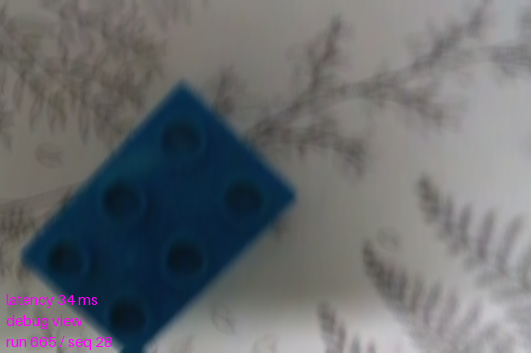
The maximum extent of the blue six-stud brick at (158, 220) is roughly 5 cm.
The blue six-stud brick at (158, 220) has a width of 3 cm.
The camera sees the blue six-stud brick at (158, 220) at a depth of 10 cm.
